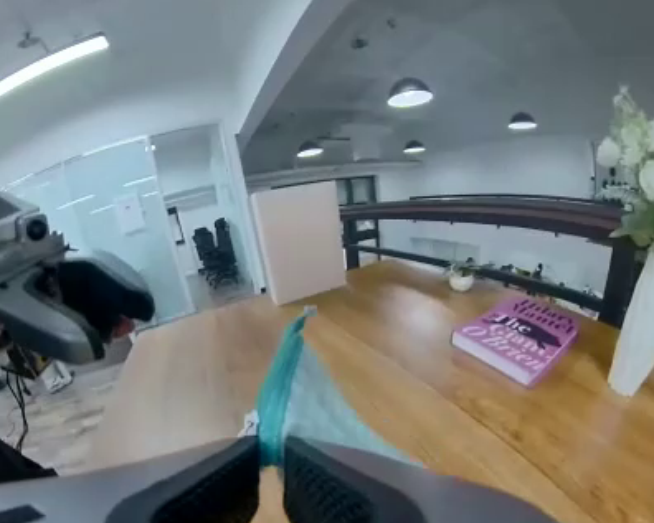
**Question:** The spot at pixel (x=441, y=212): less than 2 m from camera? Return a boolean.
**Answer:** True

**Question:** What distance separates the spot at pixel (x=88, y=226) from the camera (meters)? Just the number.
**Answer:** 2.36

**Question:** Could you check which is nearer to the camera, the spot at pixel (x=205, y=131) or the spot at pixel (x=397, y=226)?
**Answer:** spot at pixel (x=205, y=131)

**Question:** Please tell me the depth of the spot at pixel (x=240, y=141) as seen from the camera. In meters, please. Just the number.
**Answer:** 3.32

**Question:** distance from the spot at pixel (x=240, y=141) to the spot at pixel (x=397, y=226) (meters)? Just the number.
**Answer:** 5.46

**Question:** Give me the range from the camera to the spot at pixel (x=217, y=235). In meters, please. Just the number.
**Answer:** 4.47

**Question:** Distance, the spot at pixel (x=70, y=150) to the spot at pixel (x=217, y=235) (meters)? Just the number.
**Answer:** 2.78

